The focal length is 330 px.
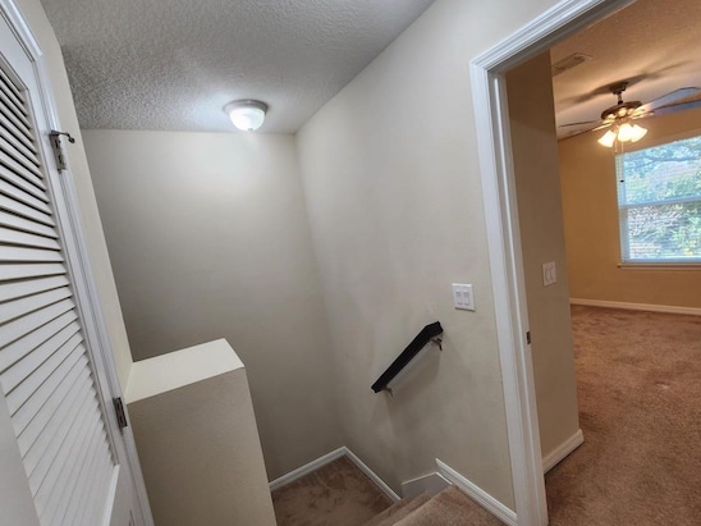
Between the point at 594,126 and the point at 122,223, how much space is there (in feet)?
16.5

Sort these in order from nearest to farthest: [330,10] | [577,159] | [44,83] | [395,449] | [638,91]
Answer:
[44,83] < [330,10] < [395,449] < [638,91] < [577,159]

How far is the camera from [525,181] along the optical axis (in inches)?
66.3

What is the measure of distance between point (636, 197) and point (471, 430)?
4.18 m

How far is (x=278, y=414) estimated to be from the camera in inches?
115

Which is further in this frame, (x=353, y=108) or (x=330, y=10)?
(x=353, y=108)

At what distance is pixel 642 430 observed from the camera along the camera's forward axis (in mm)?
1945

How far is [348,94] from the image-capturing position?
2082 mm

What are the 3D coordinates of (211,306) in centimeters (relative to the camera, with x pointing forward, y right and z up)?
(267, -107, -34)

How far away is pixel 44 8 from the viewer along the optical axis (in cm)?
130

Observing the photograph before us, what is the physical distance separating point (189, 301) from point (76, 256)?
1.60 meters

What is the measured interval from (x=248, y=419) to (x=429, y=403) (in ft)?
3.25

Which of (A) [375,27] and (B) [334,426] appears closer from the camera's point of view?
(A) [375,27]

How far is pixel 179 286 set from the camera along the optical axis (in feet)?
8.45

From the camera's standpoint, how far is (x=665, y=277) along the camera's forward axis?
3906 mm

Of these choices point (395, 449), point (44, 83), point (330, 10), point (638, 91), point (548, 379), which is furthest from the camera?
point (638, 91)

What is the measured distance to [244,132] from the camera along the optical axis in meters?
2.73

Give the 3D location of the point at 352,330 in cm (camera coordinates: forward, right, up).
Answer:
(263, 2, -54)

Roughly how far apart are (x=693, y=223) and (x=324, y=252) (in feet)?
13.9

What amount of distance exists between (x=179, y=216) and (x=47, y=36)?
1354 millimetres

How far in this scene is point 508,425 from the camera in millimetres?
1385

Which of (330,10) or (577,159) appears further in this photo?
(577,159)

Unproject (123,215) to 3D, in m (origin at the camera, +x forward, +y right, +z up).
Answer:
(2.39, -1.55, 0.32)
